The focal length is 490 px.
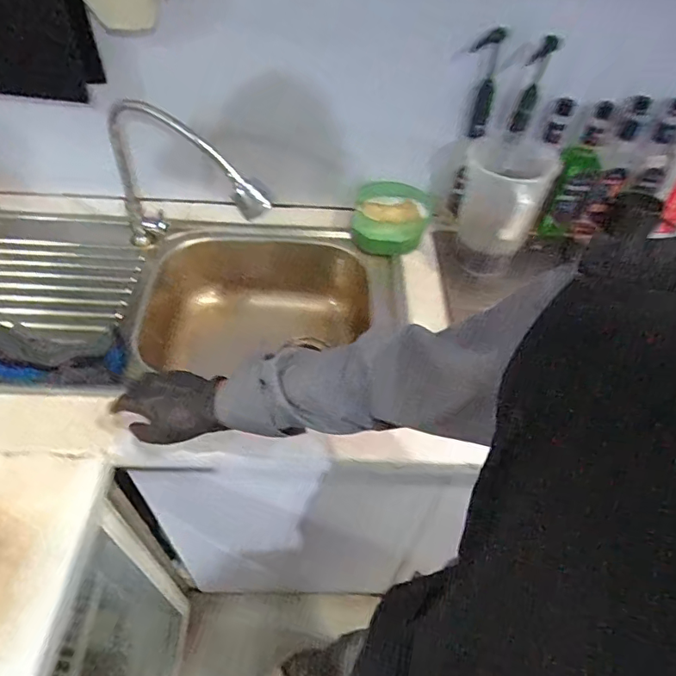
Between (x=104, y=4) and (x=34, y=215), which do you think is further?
(x=34, y=215)

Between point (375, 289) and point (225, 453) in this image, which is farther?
point (375, 289)

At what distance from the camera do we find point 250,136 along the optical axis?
98.8cm

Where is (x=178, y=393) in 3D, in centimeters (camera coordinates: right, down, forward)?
(-19.7, 6.9, 59.9)

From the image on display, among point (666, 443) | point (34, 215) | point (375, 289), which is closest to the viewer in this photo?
point (666, 443)

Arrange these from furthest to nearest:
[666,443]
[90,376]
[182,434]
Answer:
[90,376], [182,434], [666,443]

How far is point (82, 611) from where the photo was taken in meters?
0.941

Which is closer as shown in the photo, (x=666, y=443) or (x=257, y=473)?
(x=666, y=443)

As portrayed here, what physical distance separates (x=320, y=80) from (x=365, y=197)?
0.802 feet

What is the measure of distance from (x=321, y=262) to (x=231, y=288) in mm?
204

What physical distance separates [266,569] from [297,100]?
1.051m

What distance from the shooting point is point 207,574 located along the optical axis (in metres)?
1.197

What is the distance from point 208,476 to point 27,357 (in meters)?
0.330

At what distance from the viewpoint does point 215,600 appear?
1310 millimetres

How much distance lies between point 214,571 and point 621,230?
1.159m

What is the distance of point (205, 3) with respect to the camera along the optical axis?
2.663 feet

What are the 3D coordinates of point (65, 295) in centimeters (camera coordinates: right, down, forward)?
(-48.2, -7.5, 85.3)

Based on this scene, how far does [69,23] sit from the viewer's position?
0.754 meters

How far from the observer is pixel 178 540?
1.000 m

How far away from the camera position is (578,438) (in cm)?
39.5

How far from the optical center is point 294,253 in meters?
0.995

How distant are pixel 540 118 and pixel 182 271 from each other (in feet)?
2.382

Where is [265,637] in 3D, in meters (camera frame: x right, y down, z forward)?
(-0.196, 0.810, 1.324)
